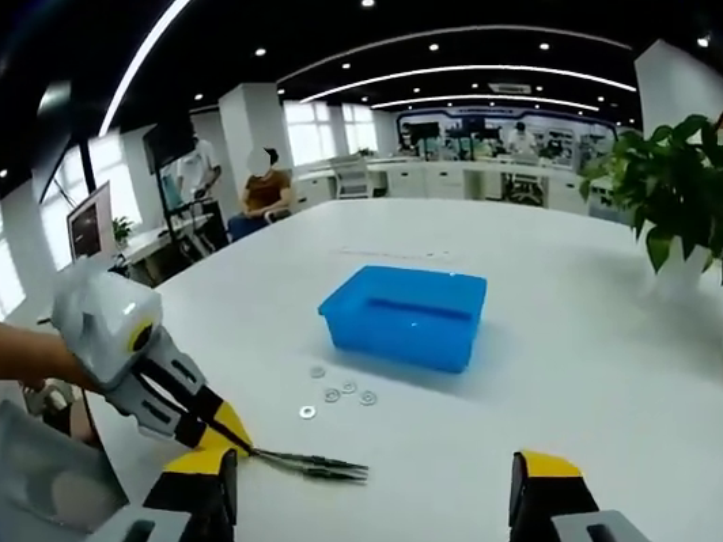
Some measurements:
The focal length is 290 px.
Seen from the camera, the tweezers seen at (302,463) lies at a depth of 19.0 cm.
From where the picture was taken, the spot at pixel (201,298) is about 53.0 cm away.
The spot at pixel (199,325) is at a depth of 42.7 cm.
